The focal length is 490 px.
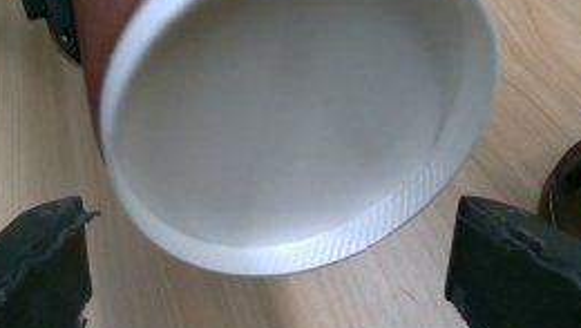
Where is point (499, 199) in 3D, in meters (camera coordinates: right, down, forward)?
(0.091, 0.016, 0.225)

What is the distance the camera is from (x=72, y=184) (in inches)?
9.28

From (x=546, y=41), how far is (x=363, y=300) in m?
0.182

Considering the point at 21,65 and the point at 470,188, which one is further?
the point at 21,65

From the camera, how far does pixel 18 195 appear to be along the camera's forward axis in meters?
0.232

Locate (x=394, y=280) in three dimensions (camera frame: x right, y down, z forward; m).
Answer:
(0.042, 0.048, 0.203)

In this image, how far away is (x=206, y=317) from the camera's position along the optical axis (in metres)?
0.194

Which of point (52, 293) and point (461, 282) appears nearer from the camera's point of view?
point (52, 293)

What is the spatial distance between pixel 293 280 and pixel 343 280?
0.020 meters

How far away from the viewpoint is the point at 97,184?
0.773 ft

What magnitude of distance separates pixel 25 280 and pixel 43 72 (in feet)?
0.852

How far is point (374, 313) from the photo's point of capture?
0.194 m

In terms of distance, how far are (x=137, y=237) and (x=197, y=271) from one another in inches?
1.36

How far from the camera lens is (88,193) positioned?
0.761 feet

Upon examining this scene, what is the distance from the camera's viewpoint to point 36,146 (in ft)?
0.824

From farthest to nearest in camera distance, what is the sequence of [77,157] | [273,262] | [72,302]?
[77,157] > [273,262] > [72,302]

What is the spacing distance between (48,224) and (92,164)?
17.8 cm

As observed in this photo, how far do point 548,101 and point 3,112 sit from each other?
293 millimetres

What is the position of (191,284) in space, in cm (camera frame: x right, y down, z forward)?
(-4.3, 5.2, 20.3)

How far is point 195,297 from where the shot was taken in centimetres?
19.9

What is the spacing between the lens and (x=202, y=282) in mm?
203

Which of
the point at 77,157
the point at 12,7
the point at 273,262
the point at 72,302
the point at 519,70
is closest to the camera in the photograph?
the point at 72,302

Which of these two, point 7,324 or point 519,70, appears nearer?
point 7,324
